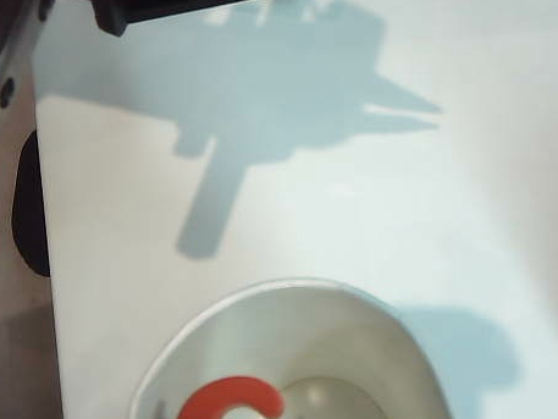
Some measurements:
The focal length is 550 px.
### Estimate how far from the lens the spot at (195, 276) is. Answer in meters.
0.239 m

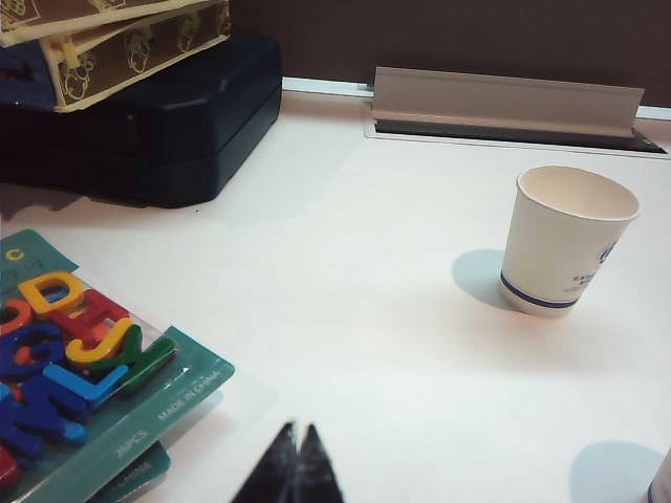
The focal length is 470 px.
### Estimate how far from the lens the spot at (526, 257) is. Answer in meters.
0.307 m

